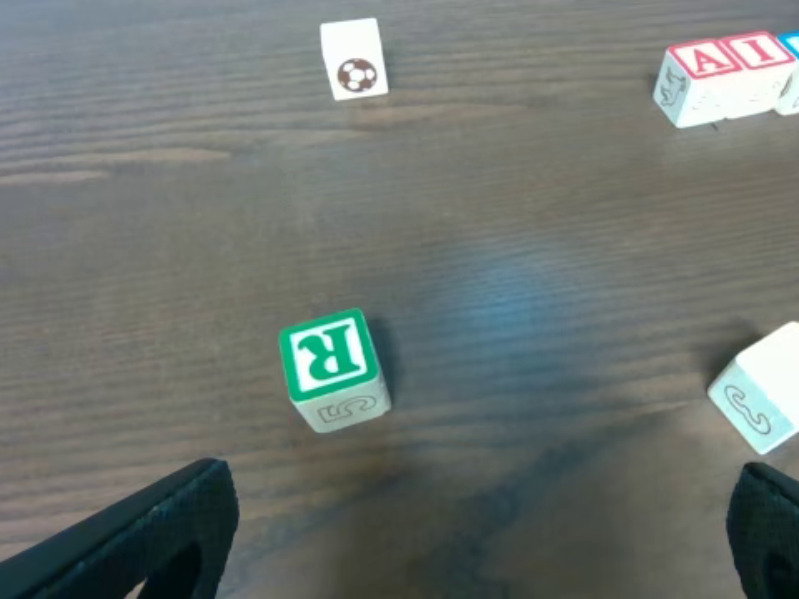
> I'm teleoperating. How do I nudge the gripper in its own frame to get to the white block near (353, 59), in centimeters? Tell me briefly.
6.6 centimeters left, 6.1 centimeters up and 23.9 centimeters forward, gripper frame.
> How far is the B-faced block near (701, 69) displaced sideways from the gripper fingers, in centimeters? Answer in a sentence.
My estimate is 11.2 centimeters right.
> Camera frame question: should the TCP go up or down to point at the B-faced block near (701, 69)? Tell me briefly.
Up, in the camera frame.
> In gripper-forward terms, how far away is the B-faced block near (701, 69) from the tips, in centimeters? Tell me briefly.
Estimated 22.3 centimeters.
